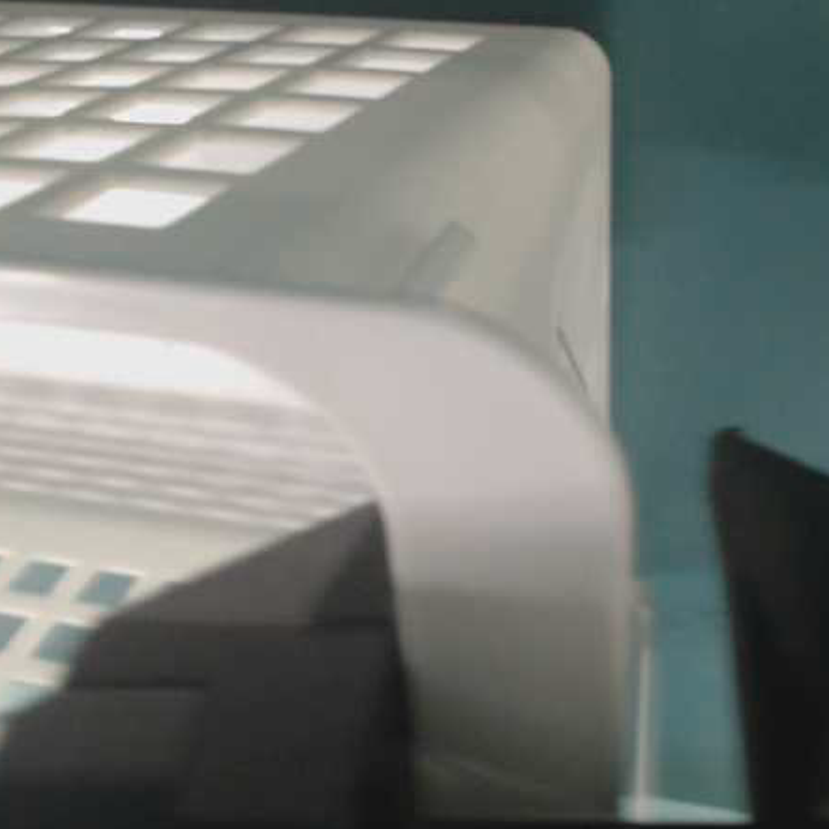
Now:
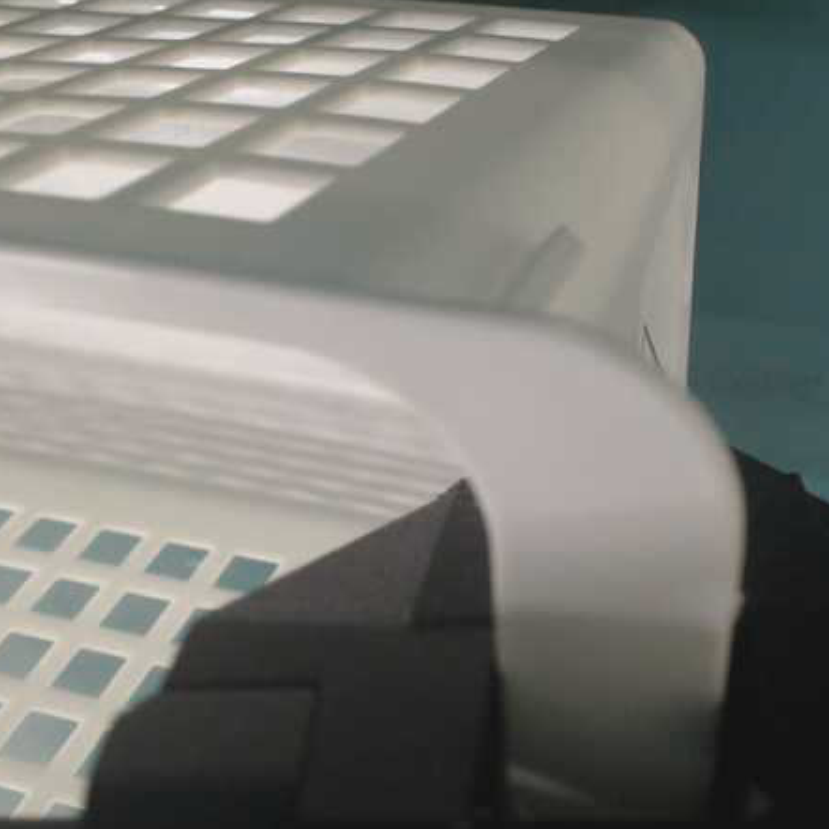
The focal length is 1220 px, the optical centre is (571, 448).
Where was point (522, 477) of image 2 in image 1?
moved
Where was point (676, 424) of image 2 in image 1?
moved
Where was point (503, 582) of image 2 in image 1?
moved
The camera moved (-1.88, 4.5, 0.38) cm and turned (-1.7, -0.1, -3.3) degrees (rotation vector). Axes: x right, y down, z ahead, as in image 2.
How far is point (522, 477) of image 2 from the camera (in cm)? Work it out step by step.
Match in image 1: it moved, so can't triangulate
Depth by eye: about 8.8 cm
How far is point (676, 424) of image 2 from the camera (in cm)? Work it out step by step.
Match in image 1: it moved, so can't triangulate
Depth by eye: about 8.5 cm
